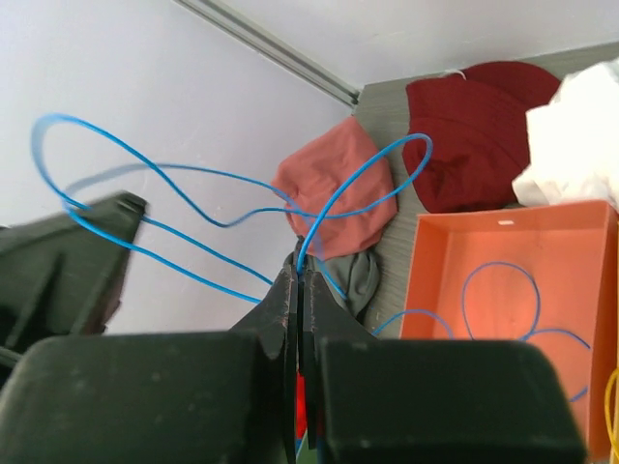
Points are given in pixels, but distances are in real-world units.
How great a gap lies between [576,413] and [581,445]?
373 mm

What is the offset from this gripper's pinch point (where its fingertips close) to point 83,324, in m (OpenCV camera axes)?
(-0.097, 0.023, 0.015)

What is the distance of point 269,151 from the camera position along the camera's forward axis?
72.1 centimetres

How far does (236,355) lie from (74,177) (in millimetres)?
657

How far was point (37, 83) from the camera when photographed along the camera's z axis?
0.53m

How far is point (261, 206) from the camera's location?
74.2 centimetres

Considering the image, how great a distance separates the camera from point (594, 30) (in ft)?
1.21

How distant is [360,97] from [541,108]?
40.4cm

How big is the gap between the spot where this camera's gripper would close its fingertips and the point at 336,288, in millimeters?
382

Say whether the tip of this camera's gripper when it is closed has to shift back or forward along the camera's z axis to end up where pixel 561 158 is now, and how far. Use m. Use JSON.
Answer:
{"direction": "forward", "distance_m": 0.186}

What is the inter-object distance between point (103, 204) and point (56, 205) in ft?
1.72

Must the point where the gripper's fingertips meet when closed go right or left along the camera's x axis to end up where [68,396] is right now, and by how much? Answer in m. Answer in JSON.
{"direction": "left", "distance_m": 0.017}

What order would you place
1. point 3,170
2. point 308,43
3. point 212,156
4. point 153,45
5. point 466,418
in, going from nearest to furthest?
1. point 466,418
2. point 3,170
3. point 153,45
4. point 308,43
5. point 212,156

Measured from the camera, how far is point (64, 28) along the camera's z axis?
0.53m

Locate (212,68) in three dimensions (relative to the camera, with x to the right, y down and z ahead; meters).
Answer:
(-0.167, -0.276, 0.637)

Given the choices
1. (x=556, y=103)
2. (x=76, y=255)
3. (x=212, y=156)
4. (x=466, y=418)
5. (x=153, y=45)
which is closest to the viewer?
(x=466, y=418)

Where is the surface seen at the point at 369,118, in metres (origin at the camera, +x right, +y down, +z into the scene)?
(0.104, -0.200, 0.669)

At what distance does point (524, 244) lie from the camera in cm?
38.7

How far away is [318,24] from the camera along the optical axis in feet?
1.83

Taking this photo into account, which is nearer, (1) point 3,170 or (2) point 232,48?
(1) point 3,170

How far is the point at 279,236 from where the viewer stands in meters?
0.78

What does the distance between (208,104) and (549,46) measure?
49.9cm

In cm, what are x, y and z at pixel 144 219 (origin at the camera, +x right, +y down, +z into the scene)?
(-7.1, -0.5, 16.1)

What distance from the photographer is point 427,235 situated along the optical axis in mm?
441

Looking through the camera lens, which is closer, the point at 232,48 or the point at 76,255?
the point at 76,255

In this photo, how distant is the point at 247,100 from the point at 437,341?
0.70 metres

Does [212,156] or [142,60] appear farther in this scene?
[212,156]
